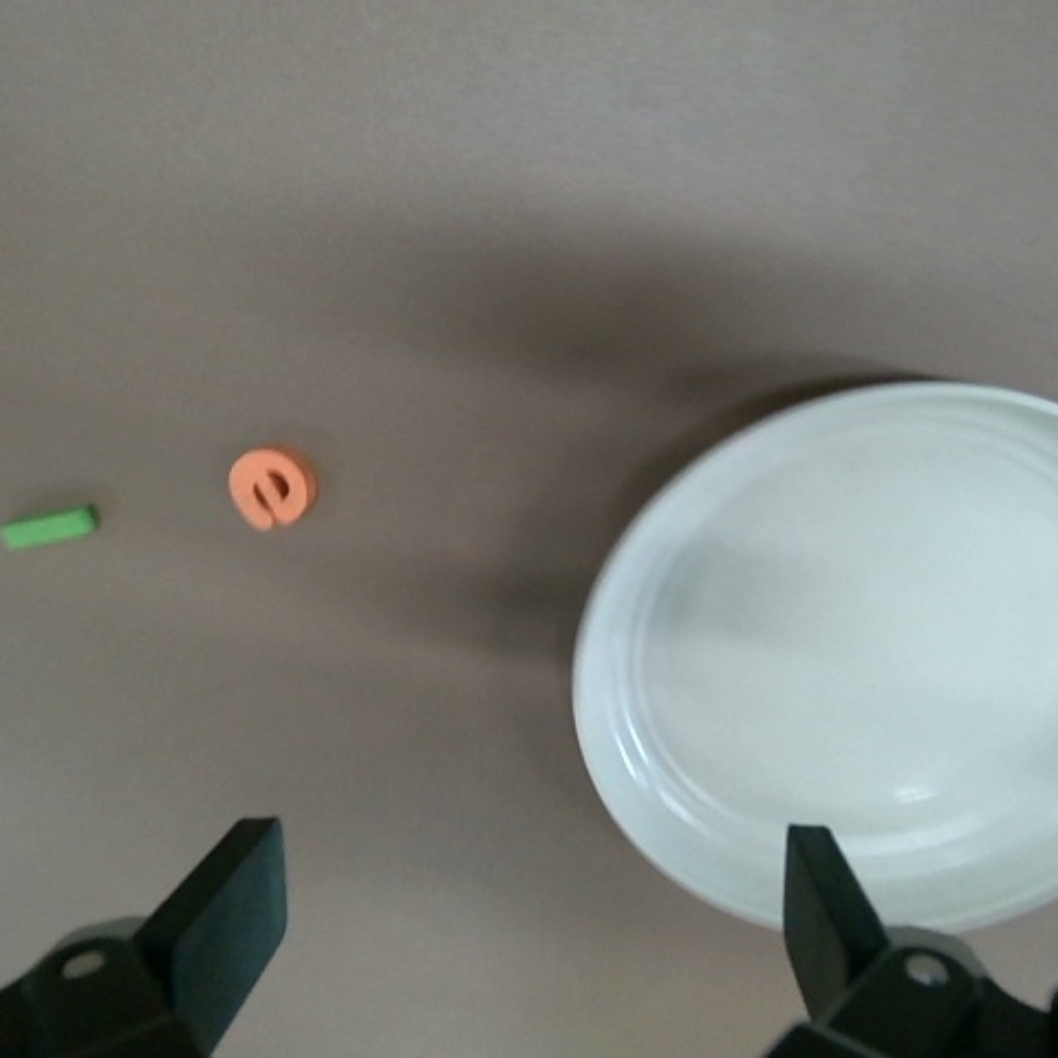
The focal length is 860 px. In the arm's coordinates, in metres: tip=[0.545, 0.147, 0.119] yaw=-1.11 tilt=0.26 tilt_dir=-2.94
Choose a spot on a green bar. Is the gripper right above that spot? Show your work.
Green bar: at (71, 523)
Going straight down, the gripper lands at: (587, 574)
Error right in the picture ≈ -0.170 m
Error up in the picture ≈ 0.019 m
Picture right, in the arm's axes = (cos(yaw), sin(yaw)) = (cos(-1.11), sin(-1.11)) = (0.445, -0.896)
Picture up, in the arm's axes = (-sin(yaw), cos(yaw)) = (0.896, 0.445)
Move = error right · picture right + error up · picture up = -0.170 · (0.445, -0.896) + 0.019 · (0.896, 0.445) = (-0.059, 0.161) m
New position = tip + move = (0.545, 0.147) + (-0.059, 0.161) = (0.486, 0.308) m
Distance to move = √((-0.059)² + 0.161²) = 0.171 m
Lined up (within 0.02 m)? 0.171 ≥ 0.02, so no
